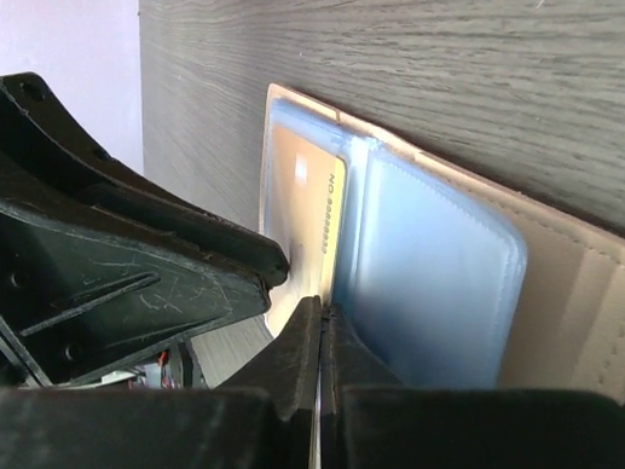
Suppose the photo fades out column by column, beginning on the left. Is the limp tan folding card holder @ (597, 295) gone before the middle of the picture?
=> no
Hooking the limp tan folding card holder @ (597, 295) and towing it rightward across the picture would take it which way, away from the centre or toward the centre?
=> away from the centre
